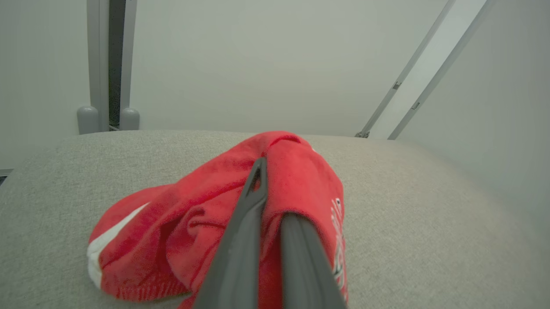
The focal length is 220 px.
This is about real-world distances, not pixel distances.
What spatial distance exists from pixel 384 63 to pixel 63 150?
1048mm

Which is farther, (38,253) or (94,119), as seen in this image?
(94,119)

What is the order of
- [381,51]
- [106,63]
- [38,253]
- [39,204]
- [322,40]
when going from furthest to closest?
1. [381,51]
2. [322,40]
3. [106,63]
4. [39,204]
5. [38,253]

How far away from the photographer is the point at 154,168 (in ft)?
0.74

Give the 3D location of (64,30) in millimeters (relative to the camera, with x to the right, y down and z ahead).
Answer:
(-369, -219, 347)

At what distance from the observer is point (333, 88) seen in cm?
83.2

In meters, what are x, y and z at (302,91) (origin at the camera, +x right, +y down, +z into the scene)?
(0.097, -0.223, 0.758)

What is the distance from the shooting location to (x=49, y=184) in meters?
0.18

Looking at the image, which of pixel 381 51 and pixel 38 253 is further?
pixel 381 51

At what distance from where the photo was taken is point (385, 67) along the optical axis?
36.45 inches

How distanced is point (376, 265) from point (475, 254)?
21.5cm

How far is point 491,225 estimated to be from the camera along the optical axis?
0.40 metres

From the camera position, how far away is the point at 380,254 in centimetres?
21.9

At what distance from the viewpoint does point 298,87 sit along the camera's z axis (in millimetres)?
735

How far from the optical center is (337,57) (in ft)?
2.42

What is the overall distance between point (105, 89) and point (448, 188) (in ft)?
2.51

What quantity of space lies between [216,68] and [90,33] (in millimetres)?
255

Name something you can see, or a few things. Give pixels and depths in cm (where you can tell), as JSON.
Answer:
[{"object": "seat", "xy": [431, 216], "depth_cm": 32.8}, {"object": "red garment", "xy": [168, 224]}]
